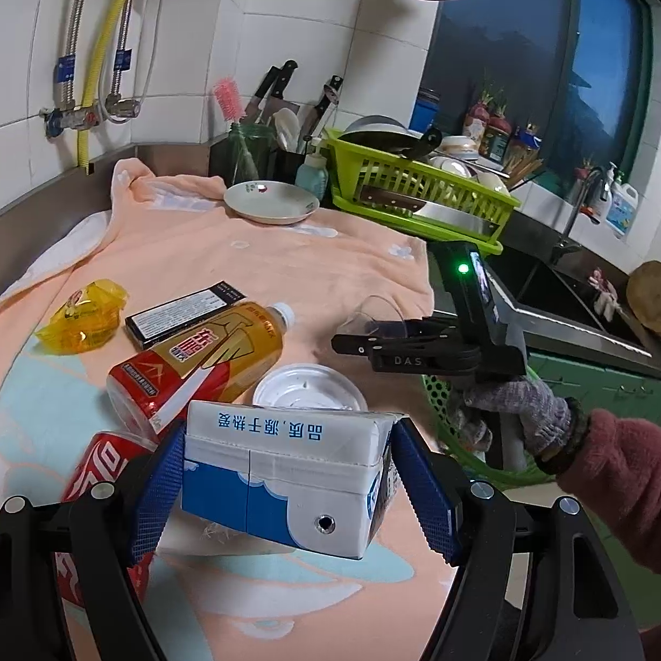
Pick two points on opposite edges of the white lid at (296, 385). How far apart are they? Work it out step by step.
Actual size ≈ 8.8 cm
Edge pixels: (259, 384), (357, 388)
Size in pixels = sqrt((357 - 259)^2 + (388 - 384)^2) = 98 px
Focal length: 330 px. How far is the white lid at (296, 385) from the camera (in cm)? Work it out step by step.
Distance = focal length * actual size / size in pixels = 330 * 8.8 / 98 = 29.6 cm
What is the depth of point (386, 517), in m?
0.222
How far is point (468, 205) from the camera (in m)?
0.567
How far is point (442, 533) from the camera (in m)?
0.067
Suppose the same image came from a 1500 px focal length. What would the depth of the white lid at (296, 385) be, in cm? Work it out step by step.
Distance = focal length * actual size / size in pixels = 1500 * 8.8 / 98 = 134.7 cm
